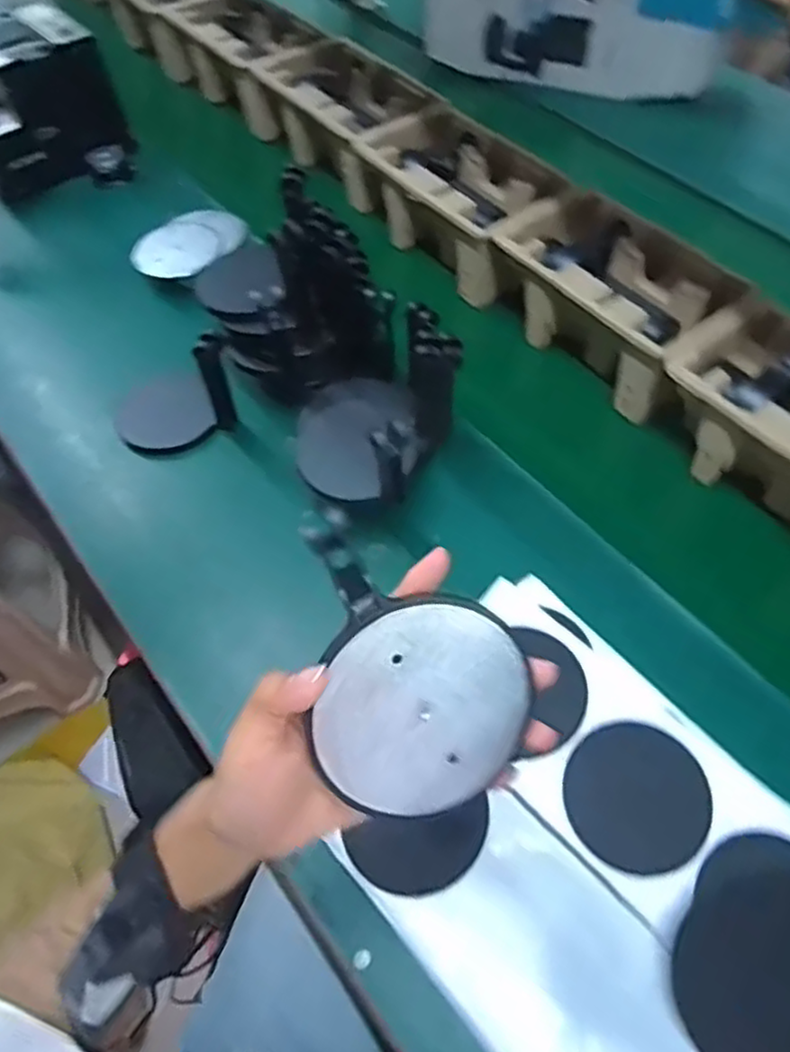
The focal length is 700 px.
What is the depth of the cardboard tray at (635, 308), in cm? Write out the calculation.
Edges: (493, 241), (665, 375)
Physical size: about 22.0 cm
Size in pixels = sqrt((665 - 493)^2 + (375 - 241)^2) = 218 px
Depth = focal length * physical size / size in pixels = 700 * 22.0 / 218 = 70.6 cm
